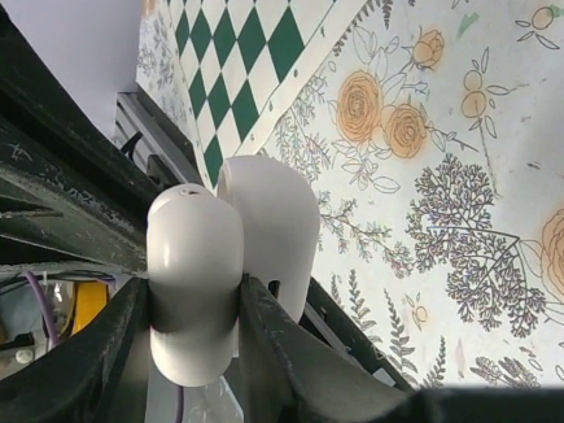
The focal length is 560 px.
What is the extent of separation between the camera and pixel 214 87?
1.611 ft

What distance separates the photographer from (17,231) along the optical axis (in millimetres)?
164

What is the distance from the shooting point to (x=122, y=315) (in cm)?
10.5

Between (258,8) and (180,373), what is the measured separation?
1.081 ft

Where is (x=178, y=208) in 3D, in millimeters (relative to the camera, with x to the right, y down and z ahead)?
(-24, -1, 128)

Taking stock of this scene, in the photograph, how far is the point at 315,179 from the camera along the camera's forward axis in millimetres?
362

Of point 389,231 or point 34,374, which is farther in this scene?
point 389,231

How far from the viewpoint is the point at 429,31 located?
0.274 metres

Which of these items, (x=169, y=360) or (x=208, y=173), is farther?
(x=208, y=173)

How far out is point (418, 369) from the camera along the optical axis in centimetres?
29.1

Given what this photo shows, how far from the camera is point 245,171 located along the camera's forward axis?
0.464 ft

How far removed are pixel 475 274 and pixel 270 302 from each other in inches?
6.50

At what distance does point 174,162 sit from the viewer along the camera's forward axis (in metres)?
0.592

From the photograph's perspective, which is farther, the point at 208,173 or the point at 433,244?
the point at 208,173

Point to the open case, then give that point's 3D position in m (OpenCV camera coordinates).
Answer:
(195,239), at (-0.020, 0.006, 0.126)

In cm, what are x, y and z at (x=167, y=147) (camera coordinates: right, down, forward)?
(-12.9, -7.2, 61.6)

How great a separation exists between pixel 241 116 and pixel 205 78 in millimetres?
84

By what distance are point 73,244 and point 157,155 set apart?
1.572ft
